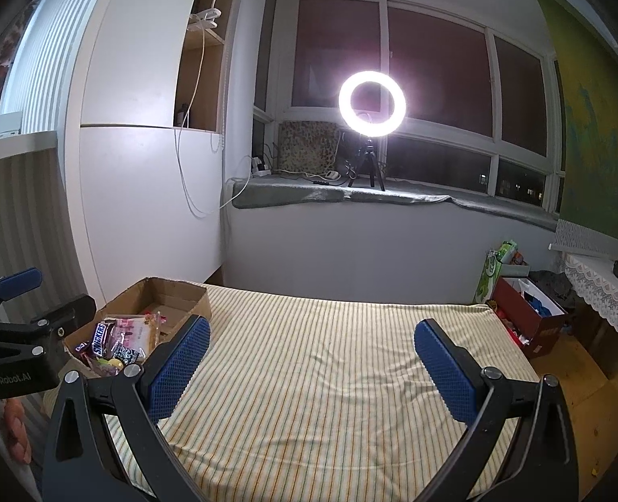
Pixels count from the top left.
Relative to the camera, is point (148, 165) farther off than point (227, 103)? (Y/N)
N
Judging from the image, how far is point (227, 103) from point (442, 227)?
roughly 36.6 inches
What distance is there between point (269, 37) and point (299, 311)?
roughly 68.2 inches
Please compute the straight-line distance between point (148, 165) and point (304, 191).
roughly 20.6 inches
